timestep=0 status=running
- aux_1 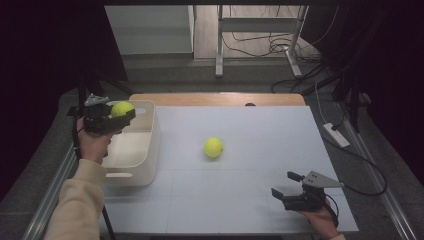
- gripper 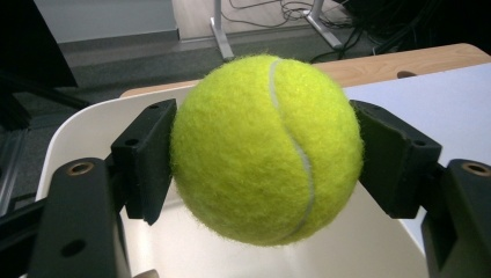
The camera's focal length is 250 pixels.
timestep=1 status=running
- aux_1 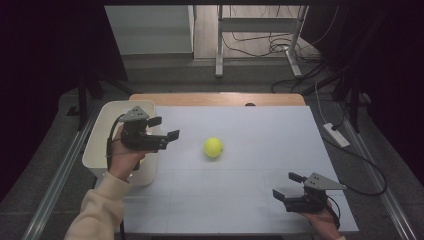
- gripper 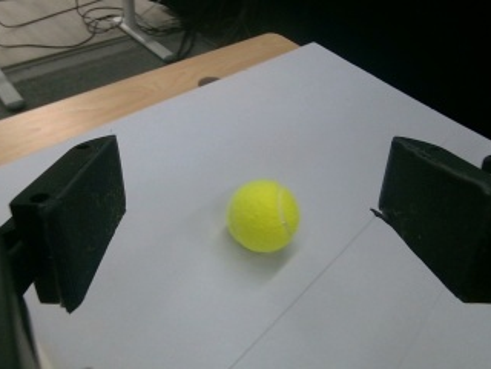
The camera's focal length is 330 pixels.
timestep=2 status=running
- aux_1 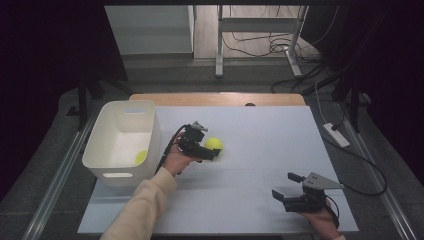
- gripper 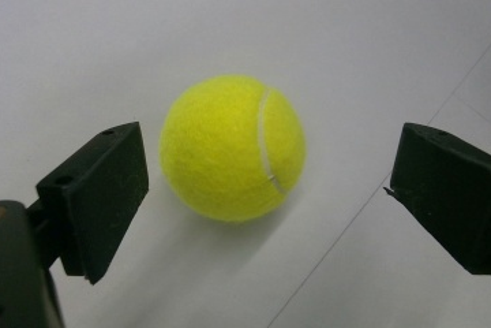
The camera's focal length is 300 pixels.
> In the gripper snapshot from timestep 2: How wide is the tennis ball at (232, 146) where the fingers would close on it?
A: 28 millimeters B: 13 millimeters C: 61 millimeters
C
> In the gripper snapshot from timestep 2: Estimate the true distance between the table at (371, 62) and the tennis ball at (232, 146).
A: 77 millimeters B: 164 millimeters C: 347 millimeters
B
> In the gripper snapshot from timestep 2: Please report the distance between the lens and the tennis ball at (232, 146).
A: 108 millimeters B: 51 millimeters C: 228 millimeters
A
